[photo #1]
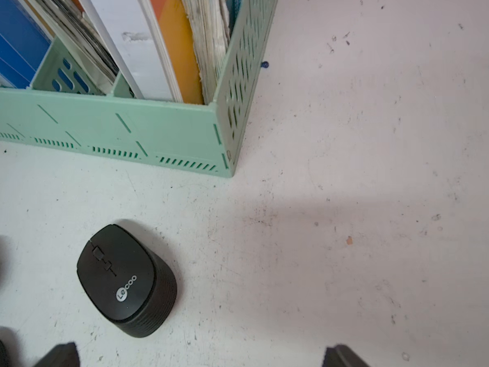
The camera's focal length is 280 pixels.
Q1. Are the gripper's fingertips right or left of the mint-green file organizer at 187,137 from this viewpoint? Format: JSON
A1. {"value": "right"}

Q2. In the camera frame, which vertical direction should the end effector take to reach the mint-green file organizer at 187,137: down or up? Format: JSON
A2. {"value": "up"}

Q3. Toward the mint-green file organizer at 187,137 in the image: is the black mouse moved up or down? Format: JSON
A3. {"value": "up"}

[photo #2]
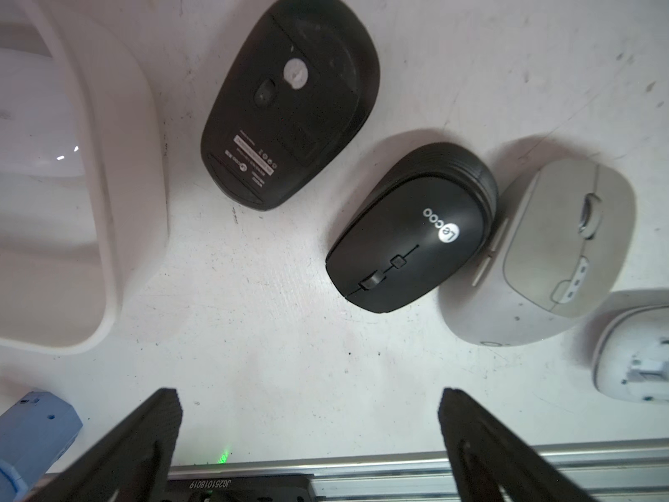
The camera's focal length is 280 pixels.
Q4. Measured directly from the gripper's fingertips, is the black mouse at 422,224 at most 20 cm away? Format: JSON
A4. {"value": true}

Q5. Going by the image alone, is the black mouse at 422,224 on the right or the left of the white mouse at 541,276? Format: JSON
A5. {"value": "left"}

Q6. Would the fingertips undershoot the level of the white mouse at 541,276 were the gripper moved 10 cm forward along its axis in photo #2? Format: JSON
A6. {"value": false}

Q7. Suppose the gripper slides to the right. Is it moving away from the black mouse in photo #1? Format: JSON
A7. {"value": true}

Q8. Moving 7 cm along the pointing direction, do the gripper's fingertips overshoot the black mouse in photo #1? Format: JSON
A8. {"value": false}

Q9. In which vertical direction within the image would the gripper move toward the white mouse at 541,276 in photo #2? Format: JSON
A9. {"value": "up"}

